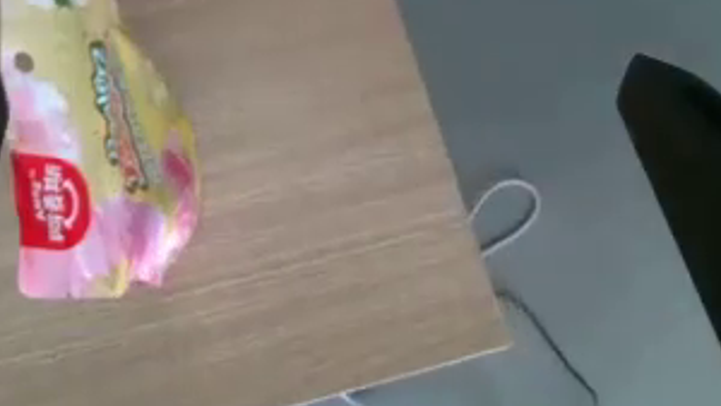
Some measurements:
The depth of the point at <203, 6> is 49.4 cm.
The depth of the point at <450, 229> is 49.8 cm.
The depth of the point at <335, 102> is 49.9 cm.
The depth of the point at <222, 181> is 47.9 cm.
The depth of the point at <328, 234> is 48.5 cm.
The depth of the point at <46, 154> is 27.1 cm.
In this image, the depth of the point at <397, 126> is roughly 50.4 cm.
